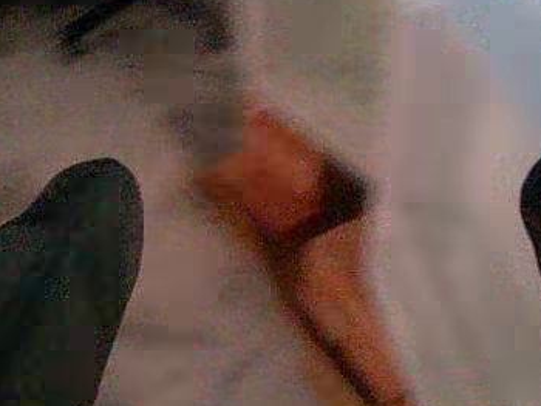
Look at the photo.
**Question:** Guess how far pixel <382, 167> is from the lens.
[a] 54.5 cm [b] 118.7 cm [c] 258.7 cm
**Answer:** a

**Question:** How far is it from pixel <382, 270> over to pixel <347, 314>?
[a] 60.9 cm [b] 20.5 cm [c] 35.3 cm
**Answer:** b

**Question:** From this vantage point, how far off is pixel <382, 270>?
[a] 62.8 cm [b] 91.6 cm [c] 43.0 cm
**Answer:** a

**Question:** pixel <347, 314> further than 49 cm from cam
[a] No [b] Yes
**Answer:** b

